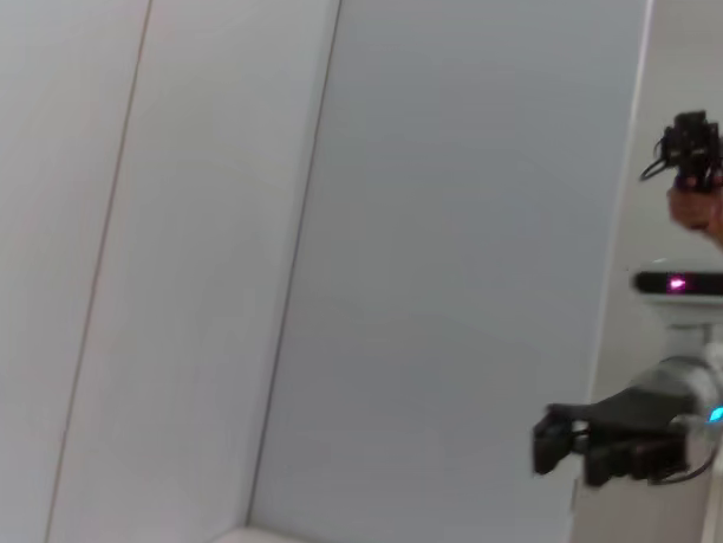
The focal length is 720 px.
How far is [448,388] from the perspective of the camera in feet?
2.895

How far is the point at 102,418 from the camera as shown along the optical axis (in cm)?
60.2

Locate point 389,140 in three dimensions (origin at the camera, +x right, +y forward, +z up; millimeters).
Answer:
(36, 925, 169)

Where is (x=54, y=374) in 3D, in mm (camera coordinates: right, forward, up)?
(-228, 538, -77)

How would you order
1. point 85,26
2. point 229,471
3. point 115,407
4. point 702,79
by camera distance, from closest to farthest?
point 85,26
point 115,407
point 229,471
point 702,79

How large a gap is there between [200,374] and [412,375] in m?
0.274

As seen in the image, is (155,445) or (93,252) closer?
(93,252)

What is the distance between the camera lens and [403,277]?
90.8 cm

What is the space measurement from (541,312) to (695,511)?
3.934ft

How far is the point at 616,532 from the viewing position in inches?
70.93

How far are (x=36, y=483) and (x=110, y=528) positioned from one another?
4.98 inches

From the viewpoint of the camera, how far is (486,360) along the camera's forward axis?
87.4 centimetres

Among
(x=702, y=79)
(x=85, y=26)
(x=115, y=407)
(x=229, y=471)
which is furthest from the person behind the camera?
(x=702, y=79)

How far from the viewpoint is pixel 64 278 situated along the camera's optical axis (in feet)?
1.745

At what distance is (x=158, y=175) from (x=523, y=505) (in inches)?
22.03

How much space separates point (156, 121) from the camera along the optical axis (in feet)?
2.013

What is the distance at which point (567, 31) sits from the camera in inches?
34.60

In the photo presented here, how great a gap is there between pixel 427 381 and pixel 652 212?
107.1 centimetres

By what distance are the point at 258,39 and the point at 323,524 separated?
58.3 centimetres

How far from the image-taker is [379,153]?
0.927 metres

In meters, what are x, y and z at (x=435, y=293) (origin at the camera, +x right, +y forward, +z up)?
(0.092, 0.896, -0.028)

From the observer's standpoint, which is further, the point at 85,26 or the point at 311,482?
the point at 311,482
